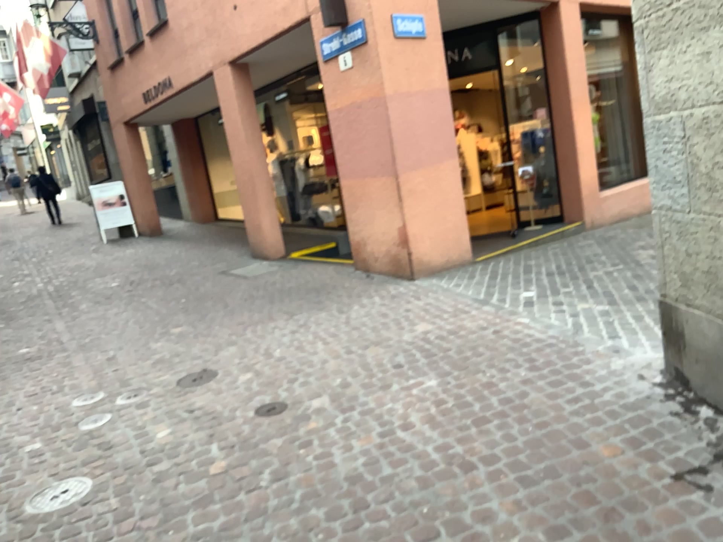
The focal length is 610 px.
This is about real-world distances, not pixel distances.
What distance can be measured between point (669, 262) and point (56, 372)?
445cm

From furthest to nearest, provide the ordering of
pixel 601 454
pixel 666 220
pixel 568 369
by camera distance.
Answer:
pixel 568 369
pixel 666 220
pixel 601 454

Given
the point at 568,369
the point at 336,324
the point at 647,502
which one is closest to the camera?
the point at 647,502

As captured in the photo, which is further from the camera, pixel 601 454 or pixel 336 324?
pixel 336 324

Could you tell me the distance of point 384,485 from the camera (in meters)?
2.59

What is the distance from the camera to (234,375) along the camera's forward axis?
13.8 feet

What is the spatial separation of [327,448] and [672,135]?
2.14 m

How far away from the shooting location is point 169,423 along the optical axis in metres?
3.61

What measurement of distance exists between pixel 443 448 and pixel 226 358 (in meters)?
2.25

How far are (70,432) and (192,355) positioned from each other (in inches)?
47.3

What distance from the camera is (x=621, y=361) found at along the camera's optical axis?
133 inches

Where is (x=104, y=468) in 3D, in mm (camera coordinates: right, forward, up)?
(-1311, 3174, -1033)

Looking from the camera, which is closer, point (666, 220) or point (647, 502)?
point (647, 502)

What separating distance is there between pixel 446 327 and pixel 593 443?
1.90 meters

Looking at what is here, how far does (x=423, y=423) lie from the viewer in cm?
308

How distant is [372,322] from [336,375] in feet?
3.41

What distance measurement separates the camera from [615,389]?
3061mm

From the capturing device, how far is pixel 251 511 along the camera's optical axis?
2586mm

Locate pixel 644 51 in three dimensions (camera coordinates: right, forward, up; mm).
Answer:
(1319, 2771, 1007)

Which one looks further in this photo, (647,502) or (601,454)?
(601,454)

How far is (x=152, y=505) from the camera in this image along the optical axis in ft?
9.07

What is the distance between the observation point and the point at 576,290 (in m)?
4.90

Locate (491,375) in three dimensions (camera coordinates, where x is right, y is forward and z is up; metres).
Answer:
(0.79, 3.50, -0.60)
